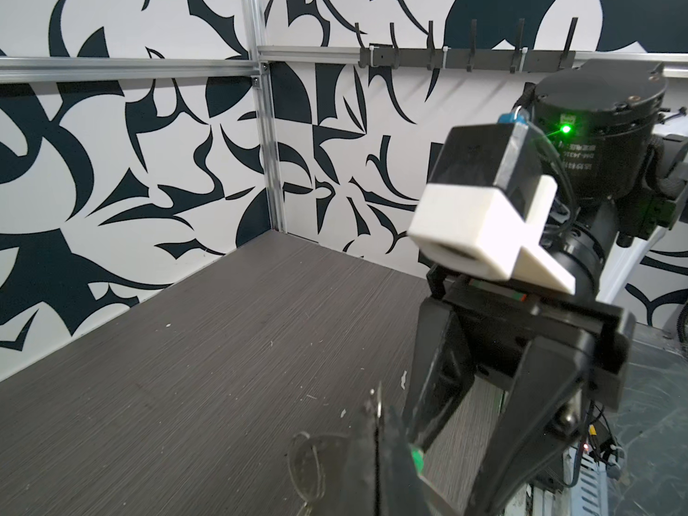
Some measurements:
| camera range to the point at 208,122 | 0.770 m |
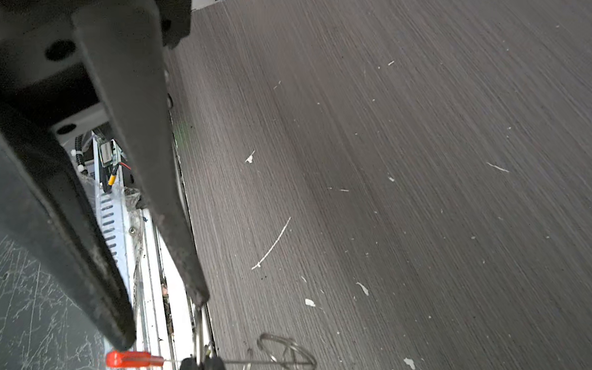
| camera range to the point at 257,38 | 0.565 m |
